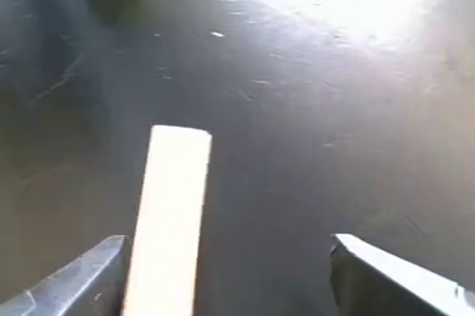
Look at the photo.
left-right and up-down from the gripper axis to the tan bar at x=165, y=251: Left 17 mm, up 8 mm.
